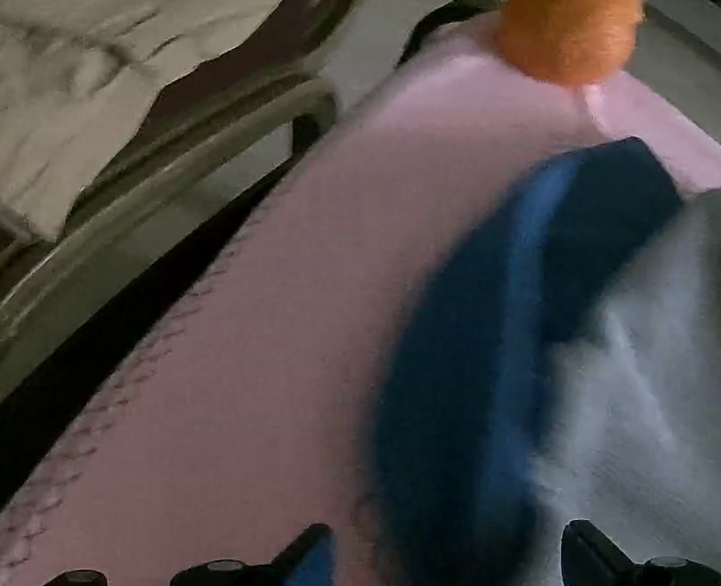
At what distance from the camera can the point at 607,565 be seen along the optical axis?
102mm

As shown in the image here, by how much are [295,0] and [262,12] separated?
6.0 cm

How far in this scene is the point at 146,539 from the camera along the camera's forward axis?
175mm

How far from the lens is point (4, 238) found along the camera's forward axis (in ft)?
0.619

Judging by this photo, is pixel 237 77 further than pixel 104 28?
Yes

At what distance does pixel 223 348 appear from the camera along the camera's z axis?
0.224 metres

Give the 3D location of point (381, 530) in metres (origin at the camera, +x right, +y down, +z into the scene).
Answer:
(0.006, 0.075, 0.199)

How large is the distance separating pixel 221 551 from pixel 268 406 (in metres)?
0.053

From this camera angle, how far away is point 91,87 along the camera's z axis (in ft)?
0.675

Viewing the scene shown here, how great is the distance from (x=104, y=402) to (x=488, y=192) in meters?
0.213

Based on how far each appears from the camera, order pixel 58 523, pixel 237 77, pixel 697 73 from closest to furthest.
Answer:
pixel 58 523
pixel 237 77
pixel 697 73

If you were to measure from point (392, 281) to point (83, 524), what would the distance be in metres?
0.152

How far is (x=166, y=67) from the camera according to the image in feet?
0.753

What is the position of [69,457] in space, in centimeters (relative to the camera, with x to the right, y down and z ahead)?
(-9.0, 4.7, 18.3)

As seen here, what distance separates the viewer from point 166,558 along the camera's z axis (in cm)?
17.3

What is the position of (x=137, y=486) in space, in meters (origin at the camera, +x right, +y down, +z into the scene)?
(-0.068, 0.056, 0.184)

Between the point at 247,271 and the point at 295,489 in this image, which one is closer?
the point at 295,489

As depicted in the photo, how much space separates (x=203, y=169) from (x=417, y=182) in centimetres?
10.4

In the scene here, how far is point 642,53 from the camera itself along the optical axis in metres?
1.652

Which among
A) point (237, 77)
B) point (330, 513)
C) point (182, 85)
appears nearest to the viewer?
point (330, 513)

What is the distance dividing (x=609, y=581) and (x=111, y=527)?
13.9cm

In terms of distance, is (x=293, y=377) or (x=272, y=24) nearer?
(x=293, y=377)

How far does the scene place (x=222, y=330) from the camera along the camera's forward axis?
0.748 ft
